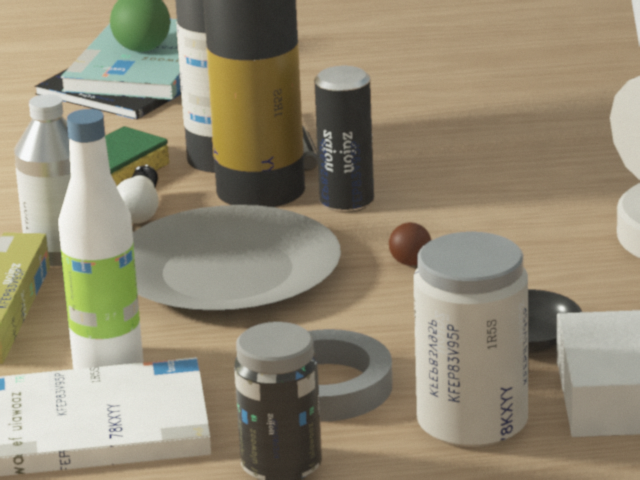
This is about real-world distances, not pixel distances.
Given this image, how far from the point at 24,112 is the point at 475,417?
834 millimetres

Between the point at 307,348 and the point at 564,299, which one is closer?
the point at 307,348

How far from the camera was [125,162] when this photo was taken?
2301 mm

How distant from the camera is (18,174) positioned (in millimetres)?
2144

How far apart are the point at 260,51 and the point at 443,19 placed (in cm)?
54.0

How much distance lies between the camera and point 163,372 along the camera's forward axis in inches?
76.65

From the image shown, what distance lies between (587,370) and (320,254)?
0.359 metres

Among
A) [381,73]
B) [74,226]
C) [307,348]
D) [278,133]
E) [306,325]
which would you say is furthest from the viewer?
[381,73]

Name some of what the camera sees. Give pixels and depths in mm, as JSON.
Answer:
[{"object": "bulb", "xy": [140, 193], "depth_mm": 2215}, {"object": "ball", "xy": [408, 242], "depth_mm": 2114}]

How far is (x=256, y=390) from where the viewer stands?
1.779 metres

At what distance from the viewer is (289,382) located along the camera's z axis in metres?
1.774

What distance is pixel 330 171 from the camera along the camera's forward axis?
7.293ft

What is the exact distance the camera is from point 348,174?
2220mm

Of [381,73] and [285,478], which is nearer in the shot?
[285,478]

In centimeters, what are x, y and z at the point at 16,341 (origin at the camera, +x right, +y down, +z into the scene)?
(-26.6, 8.9, 204.1)

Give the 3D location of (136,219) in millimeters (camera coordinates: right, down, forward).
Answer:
(-175, -20, 2222)

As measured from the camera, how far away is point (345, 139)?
2203mm

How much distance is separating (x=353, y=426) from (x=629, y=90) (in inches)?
16.67
